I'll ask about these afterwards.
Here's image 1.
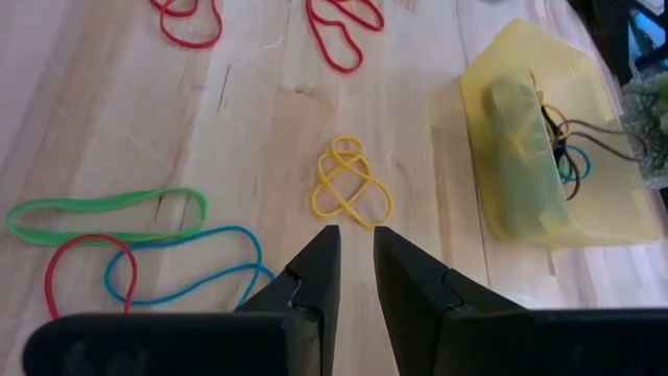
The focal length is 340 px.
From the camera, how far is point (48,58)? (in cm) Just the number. 16.8
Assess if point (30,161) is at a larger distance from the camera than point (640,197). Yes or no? no
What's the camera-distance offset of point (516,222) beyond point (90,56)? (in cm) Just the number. 7.3
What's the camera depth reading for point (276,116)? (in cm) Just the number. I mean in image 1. 21.9
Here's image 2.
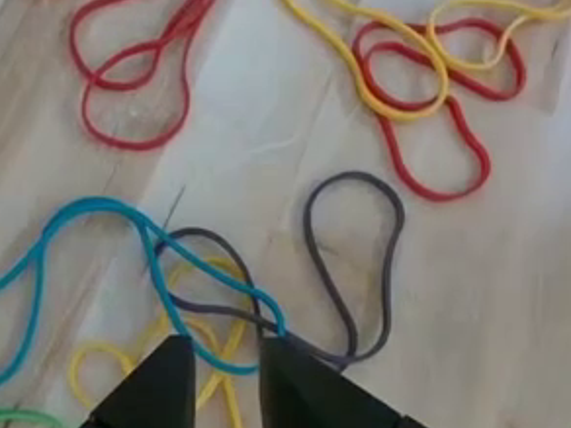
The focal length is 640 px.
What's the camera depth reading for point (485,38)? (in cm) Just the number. 27.9
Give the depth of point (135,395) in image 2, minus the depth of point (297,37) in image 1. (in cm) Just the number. -17.3
